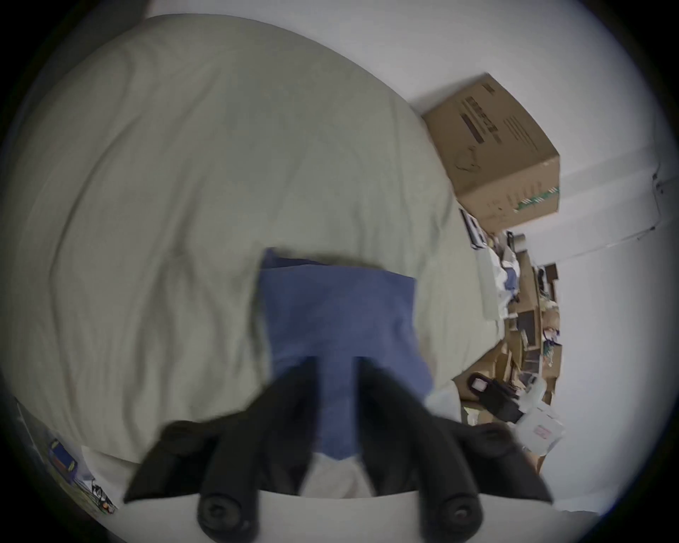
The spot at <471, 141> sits 62.3 centimeters from the camera.
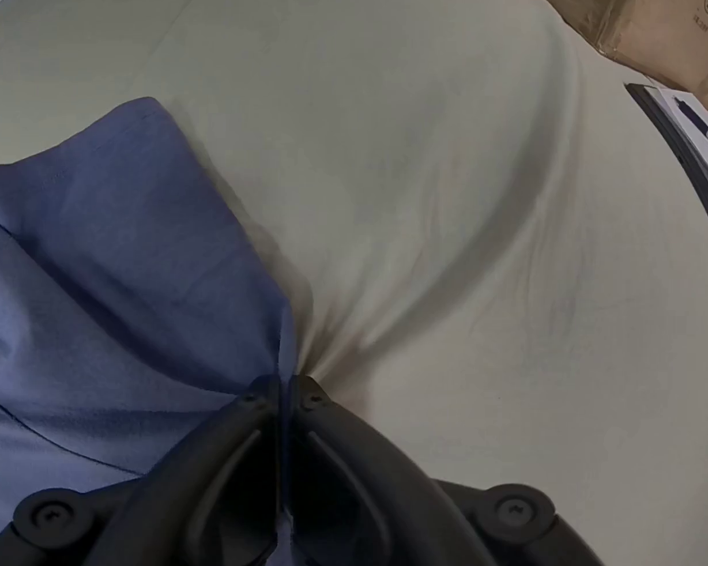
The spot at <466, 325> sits 11.4 centimeters from the camera.
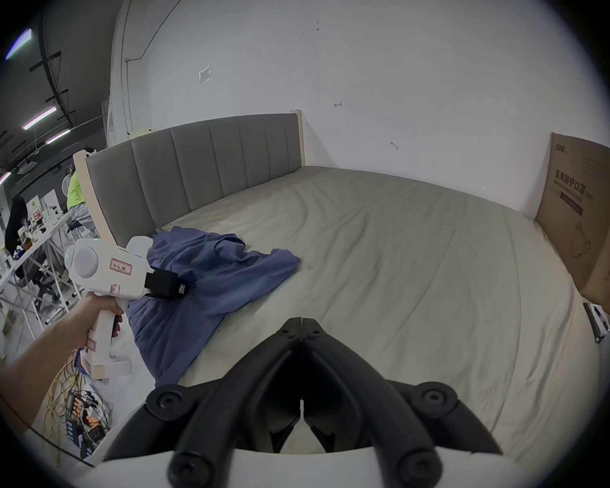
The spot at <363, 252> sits 40.0 centimeters from the camera.
